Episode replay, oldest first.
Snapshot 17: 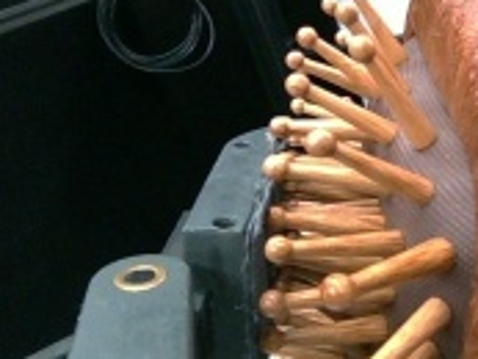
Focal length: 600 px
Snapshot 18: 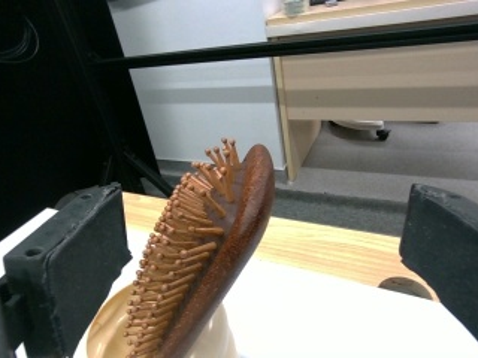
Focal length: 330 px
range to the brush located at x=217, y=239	13 cm
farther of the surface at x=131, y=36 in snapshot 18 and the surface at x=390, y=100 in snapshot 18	the surface at x=131, y=36 in snapshot 18
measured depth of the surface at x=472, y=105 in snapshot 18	111 cm
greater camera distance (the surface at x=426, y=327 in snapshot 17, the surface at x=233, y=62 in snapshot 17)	the surface at x=233, y=62 in snapshot 17
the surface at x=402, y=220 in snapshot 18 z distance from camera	125 cm
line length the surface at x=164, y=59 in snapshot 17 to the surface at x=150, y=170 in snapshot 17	26 cm
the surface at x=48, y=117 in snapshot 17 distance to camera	131 cm
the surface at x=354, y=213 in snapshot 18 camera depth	132 cm
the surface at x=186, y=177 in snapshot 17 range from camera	150 cm
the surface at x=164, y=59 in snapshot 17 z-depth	144 cm
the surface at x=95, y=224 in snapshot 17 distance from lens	139 cm
